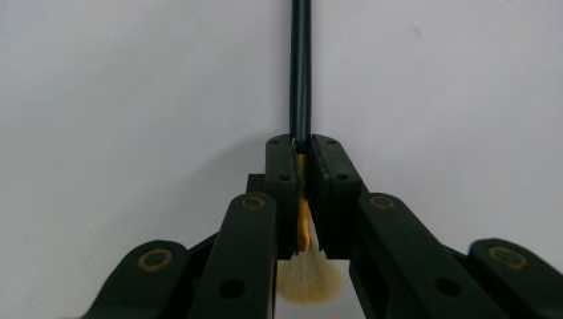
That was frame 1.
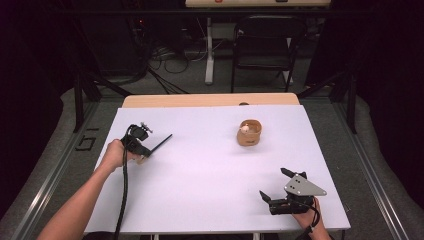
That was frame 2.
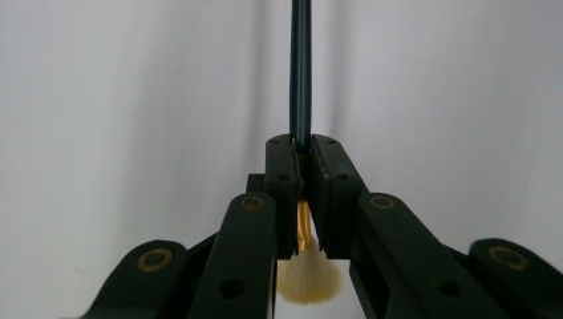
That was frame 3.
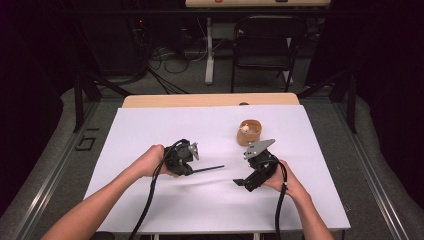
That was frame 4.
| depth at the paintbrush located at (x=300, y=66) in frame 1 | 10.6 cm |
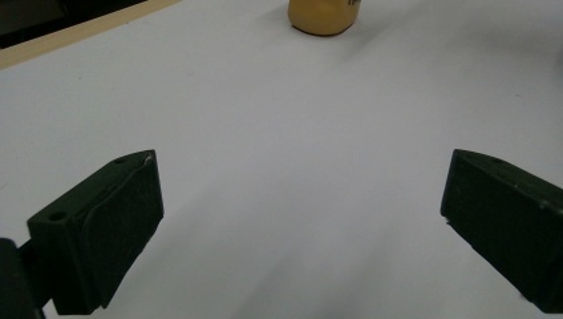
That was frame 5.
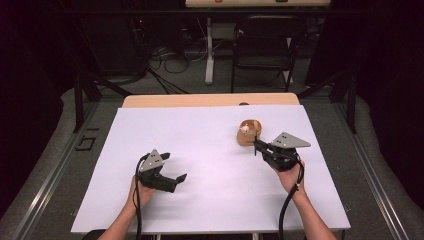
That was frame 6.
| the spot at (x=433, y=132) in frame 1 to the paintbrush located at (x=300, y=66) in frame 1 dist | 5.8 cm |
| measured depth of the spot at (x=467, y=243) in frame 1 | 11.4 cm |
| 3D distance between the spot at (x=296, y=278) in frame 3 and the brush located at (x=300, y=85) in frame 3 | 6.5 cm |
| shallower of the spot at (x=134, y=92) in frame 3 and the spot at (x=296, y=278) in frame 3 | the spot at (x=296, y=278) in frame 3 |
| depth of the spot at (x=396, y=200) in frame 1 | 7.7 cm |
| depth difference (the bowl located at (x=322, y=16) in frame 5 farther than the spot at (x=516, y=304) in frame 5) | 15.5 cm |
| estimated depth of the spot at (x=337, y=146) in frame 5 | 19.3 cm |
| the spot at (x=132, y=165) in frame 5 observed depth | 8.1 cm |
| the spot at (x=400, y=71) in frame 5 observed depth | 25.8 cm |
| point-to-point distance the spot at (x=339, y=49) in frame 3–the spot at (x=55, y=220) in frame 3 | 18.3 cm |
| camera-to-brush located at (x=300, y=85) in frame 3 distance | 9.6 cm |
